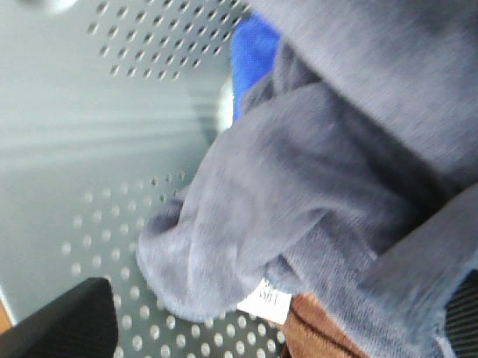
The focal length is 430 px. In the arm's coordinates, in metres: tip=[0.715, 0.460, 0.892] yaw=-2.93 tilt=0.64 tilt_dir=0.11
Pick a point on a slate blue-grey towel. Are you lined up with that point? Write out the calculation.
Slate blue-grey towel: pixel (350, 175)
Where the gripper would land if lowered vertically: (366, 238)
Offset right in the image ≈ -0.007 m
Offset up in the image ≈ 0.025 m
Image right, in the arm's axes = (cos(yaw), sin(yaw)) = (cos(-2.93), sin(-2.93)) = (-0.978, -0.210)
Image up, in the arm's axes = (-sin(yaw), cos(yaw)) = (0.210, -0.978)
Move = offset right · image right + offset up · image up = -0.007 · (-0.978, -0.210) + 0.025 · (0.210, -0.978) = (0.012, -0.023) m
New position = tip + move = (0.715, 0.460) + (0.012, -0.023) = (0.727, 0.437) m
Distance to move = √(0.012² + (-0.023)²) = 0.026 m
Lined up (within 0.02 m)? 0.026 ≥ 0.02, so no
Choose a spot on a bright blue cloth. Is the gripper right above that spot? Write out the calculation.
Bright blue cloth: pixel (252, 52)
Where the gripper would land if lowered vertically: (366, 238)
Offset right in the image ≈ -0.095 m
Offset up in the image ≈ 0.067 m
Image right, in the arm's axes = (cos(yaw), sin(yaw)) = (cos(-2.93), sin(-2.93)) = (-0.978, -0.210)
Image up, in the arm's axes = (-sin(yaw), cos(yaw)) = (0.210, -0.978)
Move = offset right · image right + offset up · image up = -0.095 · (-0.978, -0.210) + 0.067 · (0.210, -0.978) = (0.107, -0.046) m
New position = tip + move = (0.715, 0.460) + (0.107, -0.046) = (0.822, 0.414) m
Distance to move = √(0.107² + (-0.046)²) = 0.116 m
Lined up (within 0.02 m)? 0.116 ≥ 0.02, so no
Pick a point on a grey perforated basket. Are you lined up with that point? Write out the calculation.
Grey perforated basket: pixel (105, 130)
Where the gripper would land if lowered vertically: (366, 238)
Offset right in the image ≈ -0.160 m
Offset up in the image ≈ 0.023 m
Image right, in the arm's axes = (cos(yaw), sin(yaw)) = (cos(-2.93), sin(-2.93)) = (-0.978, -0.210)
Image up, in the arm's axes = (-sin(yaw), cos(yaw)) = (0.210, -0.978)
Move = offset right · image right + offset up · image up = -0.160 · (-0.978, -0.210) + 0.023 · (0.210, -0.978) = (0.161, 0.011) m
New position = tip + move = (0.715, 0.460) + (0.161, 0.011) = (0.876, 0.471) m
Distance to move = √(0.161² + 0.011²) = 0.161 m
Lined up (within 0.02 m)? 0.161 ≥ 0.02, so no
